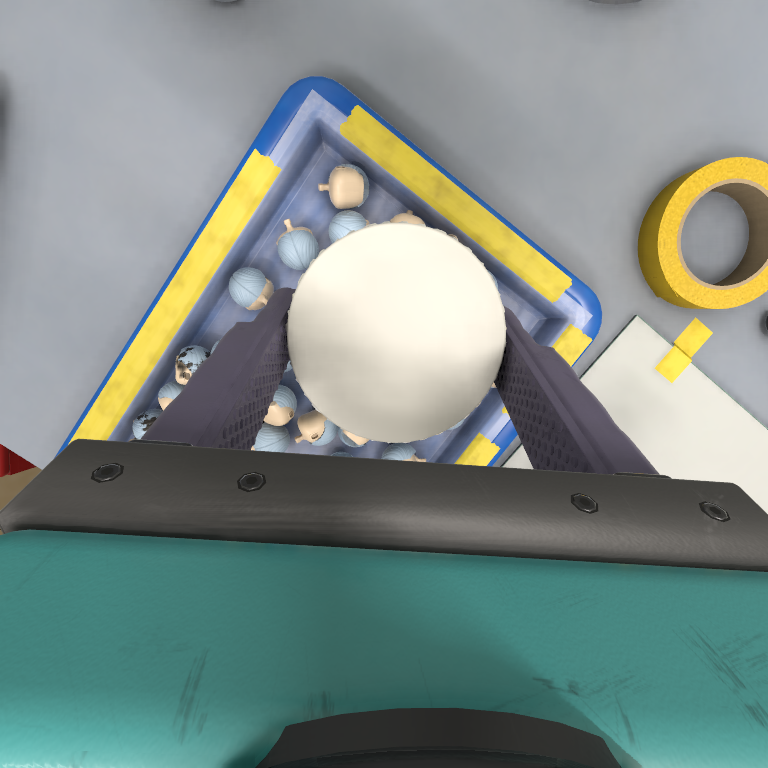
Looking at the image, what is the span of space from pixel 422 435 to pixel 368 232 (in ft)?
0.267

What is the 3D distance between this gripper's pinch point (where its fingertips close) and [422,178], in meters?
0.151

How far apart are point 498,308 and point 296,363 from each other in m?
0.081

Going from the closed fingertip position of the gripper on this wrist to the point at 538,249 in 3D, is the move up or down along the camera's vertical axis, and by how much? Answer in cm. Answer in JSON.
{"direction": "up", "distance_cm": 6.9}

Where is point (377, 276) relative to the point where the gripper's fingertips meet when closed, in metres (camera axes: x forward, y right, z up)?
(-0.046, -0.007, 0.010)

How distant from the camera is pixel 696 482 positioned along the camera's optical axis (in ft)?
0.272

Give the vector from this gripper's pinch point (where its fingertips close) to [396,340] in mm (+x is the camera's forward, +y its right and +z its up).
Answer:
(-42, 1, -14)

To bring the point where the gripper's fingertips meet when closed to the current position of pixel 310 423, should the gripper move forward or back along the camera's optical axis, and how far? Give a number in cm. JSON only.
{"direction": "forward", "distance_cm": 13.0}

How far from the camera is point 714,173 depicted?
0.317m

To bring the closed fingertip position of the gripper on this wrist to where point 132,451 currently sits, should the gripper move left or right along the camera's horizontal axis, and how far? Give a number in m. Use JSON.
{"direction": "left", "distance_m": 0.050}

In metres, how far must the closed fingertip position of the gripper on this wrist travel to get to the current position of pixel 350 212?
0.148

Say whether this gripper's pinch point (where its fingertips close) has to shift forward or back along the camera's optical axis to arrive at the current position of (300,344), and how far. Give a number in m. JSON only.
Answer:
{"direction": "back", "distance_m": 0.043}

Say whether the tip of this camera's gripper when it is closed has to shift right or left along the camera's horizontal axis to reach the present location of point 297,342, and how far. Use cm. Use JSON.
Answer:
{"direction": "left", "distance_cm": 3.8}

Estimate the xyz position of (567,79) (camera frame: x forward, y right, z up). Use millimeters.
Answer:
(325, 141, 234)

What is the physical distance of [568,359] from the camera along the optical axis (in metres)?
0.329

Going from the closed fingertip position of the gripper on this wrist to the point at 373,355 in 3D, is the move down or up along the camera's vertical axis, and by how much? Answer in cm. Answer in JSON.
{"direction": "down", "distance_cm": 2.0}

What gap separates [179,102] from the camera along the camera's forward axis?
0.319 metres

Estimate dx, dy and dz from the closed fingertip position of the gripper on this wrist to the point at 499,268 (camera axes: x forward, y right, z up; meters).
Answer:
(0.119, 0.085, 0.058)

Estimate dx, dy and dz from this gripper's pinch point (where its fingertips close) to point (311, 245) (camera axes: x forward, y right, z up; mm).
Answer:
(110, -58, 73)

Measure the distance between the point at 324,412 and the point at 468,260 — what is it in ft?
0.266
